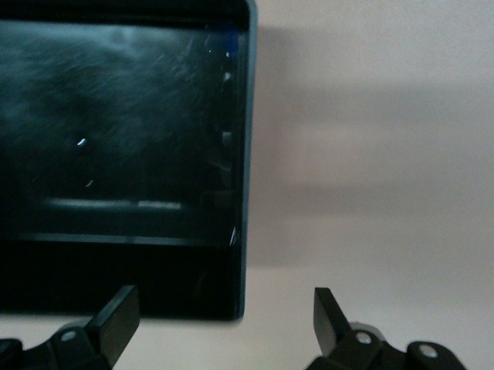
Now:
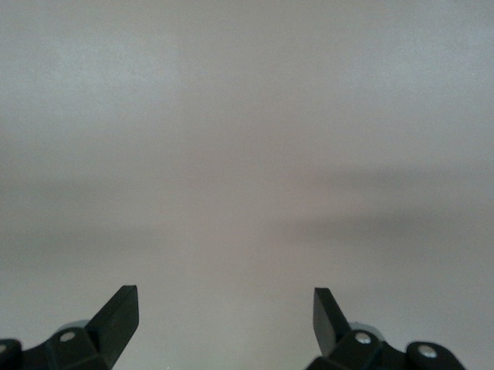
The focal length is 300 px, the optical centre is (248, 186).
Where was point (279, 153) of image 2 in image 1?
[270, 178]
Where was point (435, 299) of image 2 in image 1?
[453, 350]
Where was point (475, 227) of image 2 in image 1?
out of view
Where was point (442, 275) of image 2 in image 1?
[468, 327]
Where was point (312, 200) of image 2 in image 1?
[313, 240]
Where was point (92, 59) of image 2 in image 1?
out of view
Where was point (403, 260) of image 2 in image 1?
[422, 311]
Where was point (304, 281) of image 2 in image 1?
[294, 329]
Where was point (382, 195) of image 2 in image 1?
[411, 237]
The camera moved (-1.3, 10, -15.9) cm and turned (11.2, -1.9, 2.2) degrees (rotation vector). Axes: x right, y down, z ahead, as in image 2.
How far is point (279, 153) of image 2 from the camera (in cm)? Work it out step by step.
Match in image 1: (270, 178)
Lens distortion: small
Corrected for the turn = (270, 178) rotated by (-11.2, 1.9, -2.2) degrees = (281, 236)
Disparity in y = 236 - 153 = 83 px
Pixels from centre = 236 - 186 = 50 px
Depth = (focal length * move down - pixels from centre * move ahead) / disparity = (300 * 10 - 50 * (-15.9)) / 83 = (3000 - (-795)) / 83 = 3795 / 83 = 45.7 cm
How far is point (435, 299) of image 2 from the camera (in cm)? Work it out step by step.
Match in image 1: (453, 350)
Lens distortion: small
Corrected for the turn = (453, 350) rotated by (-11.2, 1.9, -2.2) degrees = (507, 432)
Disparity in y = 432 - 299 = 133 px
Pixels from centre = 432 - 186 = 246 px
Depth = (focal length * move down - pixels from centre * move ahead) / disparity = (300 * 10 - 246 * (-15.9)) / 133 = (3000 - (-3911.4)) / 133 = 6911.4 / 133 = 52.0 cm
